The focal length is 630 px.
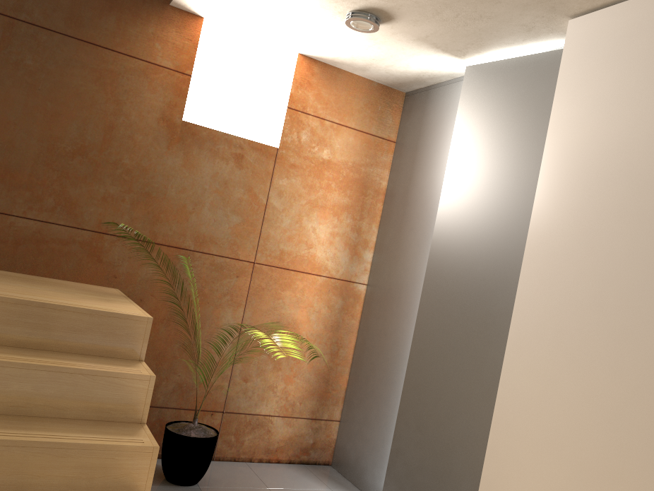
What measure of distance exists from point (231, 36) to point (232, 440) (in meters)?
2.45

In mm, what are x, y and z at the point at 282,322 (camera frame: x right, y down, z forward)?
(-275, 480, 3908)

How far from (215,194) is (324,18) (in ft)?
3.83

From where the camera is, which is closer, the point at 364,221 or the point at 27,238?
the point at 27,238

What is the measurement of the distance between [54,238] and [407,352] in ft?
6.65

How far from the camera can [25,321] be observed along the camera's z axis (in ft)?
7.74

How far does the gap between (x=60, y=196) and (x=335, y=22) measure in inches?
67.1

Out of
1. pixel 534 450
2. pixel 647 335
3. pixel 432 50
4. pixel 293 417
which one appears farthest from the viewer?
pixel 293 417

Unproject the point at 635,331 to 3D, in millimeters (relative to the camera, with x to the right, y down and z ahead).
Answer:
(1046, 292, 2103)

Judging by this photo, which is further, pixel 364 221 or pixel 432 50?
pixel 364 221

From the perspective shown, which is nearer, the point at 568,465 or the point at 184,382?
the point at 568,465

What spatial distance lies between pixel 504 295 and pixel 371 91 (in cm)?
178

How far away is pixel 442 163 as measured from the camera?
367 cm

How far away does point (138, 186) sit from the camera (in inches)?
137

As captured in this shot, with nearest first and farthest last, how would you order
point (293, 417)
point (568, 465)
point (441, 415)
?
point (568, 465) → point (441, 415) → point (293, 417)

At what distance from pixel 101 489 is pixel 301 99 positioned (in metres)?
2.57

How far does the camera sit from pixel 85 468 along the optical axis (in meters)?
2.00

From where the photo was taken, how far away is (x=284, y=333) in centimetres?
392

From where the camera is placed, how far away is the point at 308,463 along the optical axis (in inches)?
159

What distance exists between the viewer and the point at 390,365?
147 inches

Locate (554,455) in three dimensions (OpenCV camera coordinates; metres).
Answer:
(0.84, 0.77, 2.30)

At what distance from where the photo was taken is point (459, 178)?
330 cm

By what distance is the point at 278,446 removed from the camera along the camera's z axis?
394cm
